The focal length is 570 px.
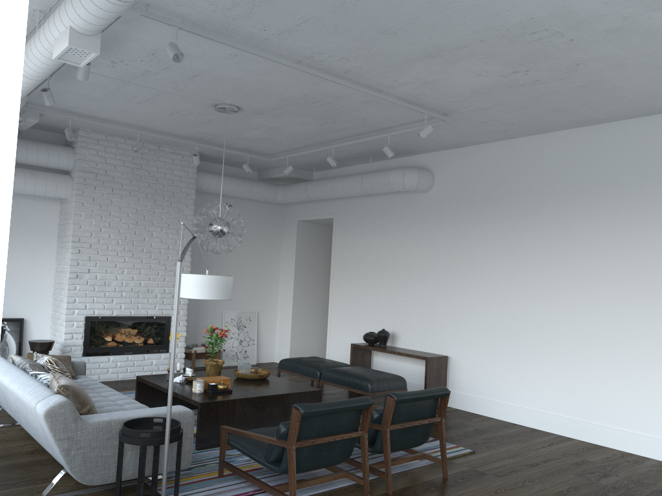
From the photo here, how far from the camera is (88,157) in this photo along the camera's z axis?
24.0ft

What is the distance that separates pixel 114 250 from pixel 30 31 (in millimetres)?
3677

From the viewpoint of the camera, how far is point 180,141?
24.2ft

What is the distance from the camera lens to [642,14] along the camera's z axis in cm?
354

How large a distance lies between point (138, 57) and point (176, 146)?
11.0ft

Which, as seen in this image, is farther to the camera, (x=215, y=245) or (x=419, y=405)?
(x=215, y=245)

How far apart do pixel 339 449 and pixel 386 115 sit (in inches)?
138

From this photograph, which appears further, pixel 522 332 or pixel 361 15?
pixel 522 332

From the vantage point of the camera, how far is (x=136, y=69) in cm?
501

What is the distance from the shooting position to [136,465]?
145 inches

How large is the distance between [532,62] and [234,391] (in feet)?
12.4

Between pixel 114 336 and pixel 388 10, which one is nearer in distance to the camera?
pixel 388 10

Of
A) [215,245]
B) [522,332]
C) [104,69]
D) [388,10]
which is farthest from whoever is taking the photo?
[522,332]

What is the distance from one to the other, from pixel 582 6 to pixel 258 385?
13.8 feet

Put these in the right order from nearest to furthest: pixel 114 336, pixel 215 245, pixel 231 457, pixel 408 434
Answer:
pixel 408 434
pixel 231 457
pixel 215 245
pixel 114 336

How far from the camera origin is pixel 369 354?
803 cm

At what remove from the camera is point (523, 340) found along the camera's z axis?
6355mm

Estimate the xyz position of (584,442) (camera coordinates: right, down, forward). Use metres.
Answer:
(2.53, 1.94, 5.72)

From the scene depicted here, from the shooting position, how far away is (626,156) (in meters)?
5.66

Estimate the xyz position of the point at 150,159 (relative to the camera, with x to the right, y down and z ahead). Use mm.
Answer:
(-2471, -1220, 7867)

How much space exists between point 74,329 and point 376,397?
12.8ft

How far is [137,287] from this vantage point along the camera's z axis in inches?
304

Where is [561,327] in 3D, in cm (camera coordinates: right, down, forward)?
(243, 83, 603)
